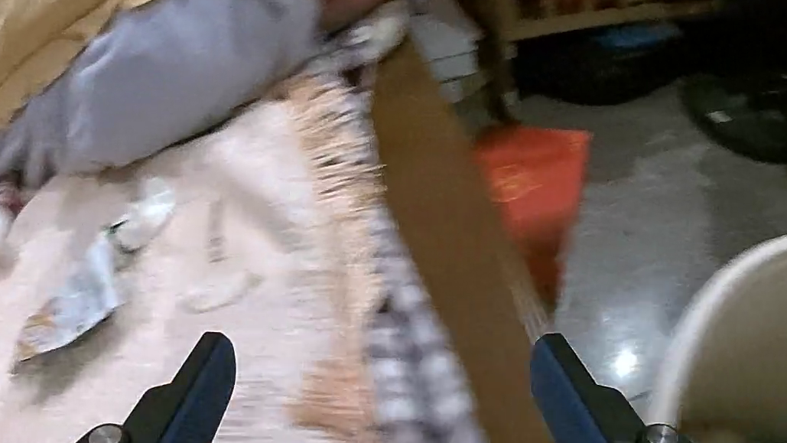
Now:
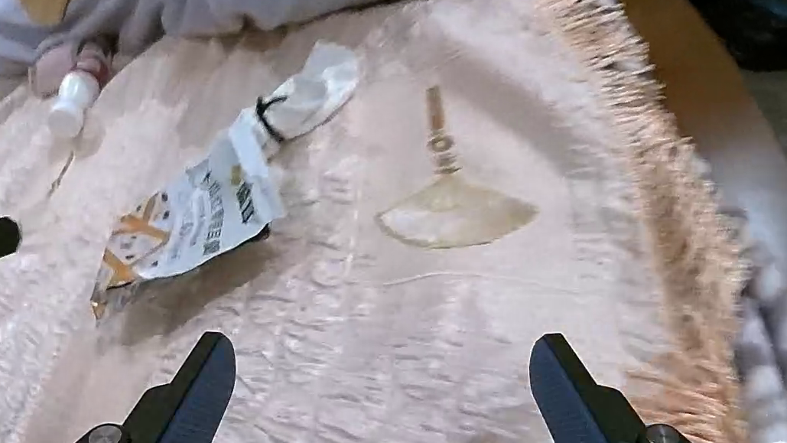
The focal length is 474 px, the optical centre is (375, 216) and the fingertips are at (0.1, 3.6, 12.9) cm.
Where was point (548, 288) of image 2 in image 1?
[270, 328]
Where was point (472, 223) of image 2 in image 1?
[228, 291]
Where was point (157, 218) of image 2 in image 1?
[51, 314]
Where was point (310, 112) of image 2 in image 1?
[144, 230]
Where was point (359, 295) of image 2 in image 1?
[163, 348]
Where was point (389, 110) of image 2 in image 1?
[191, 222]
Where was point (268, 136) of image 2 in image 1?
[117, 250]
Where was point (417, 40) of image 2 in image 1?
[209, 165]
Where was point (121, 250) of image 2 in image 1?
[27, 338]
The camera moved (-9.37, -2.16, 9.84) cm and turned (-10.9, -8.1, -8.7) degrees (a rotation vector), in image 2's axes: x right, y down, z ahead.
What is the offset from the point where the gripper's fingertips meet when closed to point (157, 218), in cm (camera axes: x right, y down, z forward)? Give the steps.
Same point in image 1: (51, 314)
Lens distortion: too large to triangulate
Depth ~ 24.9 cm
Right of the camera ~ -12.4 cm
Down from the camera ~ 0.1 cm
From the fingertips = (right, down, depth) - fingertips = (-12.4, 0.1, 24.9) - (0.1, 3.6, 12.9) = (-12.5, -3.5, 12.0) cm
Between the fingers? no
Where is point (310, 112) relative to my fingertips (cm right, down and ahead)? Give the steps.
Same point in image 1: (144, 230)
Lens distortion: too large to triangulate
Depth ~ 26.7 cm
Right of the camera = (x - centre x) * depth / focal length = (310 - 375) * 26.7 / 474 = -3.7 cm
Down from the camera = (y - centre y) * depth / focal length = (112 - 216) * 26.7 / 474 = -5.9 cm
From the fingertips = (right, down, depth) - fingertips = (-3.7, -5.9, 26.7) - (0.1, 3.6, 12.9) = (-3.8, -9.5, 13.8) cm
Between the fingers? no
